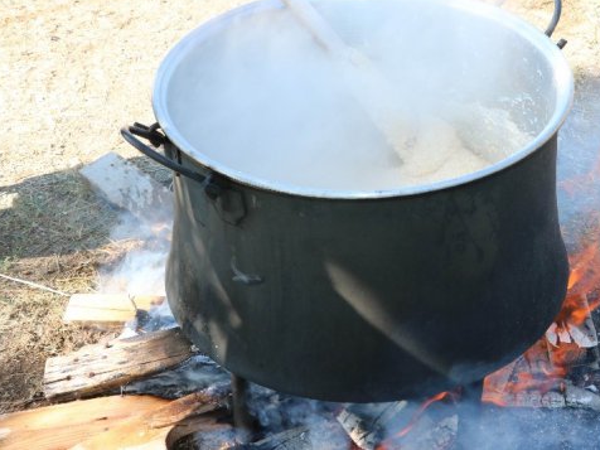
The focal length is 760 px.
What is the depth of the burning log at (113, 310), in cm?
294.7
